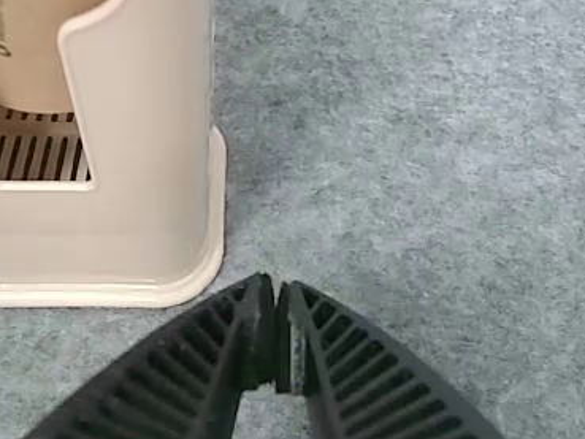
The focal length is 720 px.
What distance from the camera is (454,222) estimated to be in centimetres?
20.3

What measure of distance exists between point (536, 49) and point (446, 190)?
0.068 meters

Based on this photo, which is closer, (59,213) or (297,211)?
(59,213)

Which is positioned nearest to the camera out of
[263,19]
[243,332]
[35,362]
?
[243,332]

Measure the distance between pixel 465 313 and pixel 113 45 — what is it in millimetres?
116

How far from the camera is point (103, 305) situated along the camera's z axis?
17.9cm

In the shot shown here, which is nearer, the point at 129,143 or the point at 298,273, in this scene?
the point at 129,143

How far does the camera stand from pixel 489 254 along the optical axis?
0.198 m

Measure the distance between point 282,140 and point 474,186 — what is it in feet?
0.190

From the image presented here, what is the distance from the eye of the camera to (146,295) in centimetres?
17.9

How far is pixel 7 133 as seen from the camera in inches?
5.61

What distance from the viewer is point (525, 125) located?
0.724 ft

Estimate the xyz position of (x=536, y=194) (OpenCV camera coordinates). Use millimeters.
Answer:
(71, -7, 209)

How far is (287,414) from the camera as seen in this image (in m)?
0.173

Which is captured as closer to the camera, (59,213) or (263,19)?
(59,213)

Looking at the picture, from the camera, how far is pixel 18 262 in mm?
168

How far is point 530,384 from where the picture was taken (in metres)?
0.181

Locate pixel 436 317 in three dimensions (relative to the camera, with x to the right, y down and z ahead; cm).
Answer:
(3.7, 2.5, 18.9)

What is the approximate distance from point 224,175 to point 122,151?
0.064 meters

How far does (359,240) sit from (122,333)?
0.066 metres

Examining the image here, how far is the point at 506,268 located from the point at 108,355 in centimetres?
10.5

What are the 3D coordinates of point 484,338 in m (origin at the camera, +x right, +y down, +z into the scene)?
(0.049, 0.030, 0.186)

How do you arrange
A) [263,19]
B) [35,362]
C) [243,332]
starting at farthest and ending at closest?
[263,19], [35,362], [243,332]
